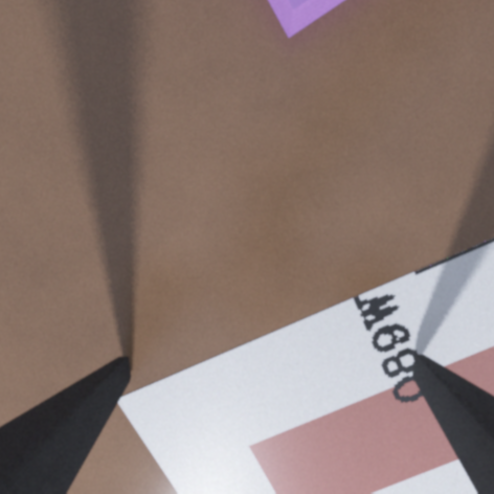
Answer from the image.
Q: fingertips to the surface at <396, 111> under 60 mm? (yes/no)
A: no
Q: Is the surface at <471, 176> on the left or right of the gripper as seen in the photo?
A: right
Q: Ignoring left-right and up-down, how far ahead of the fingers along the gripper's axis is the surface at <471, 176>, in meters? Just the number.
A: 0.005
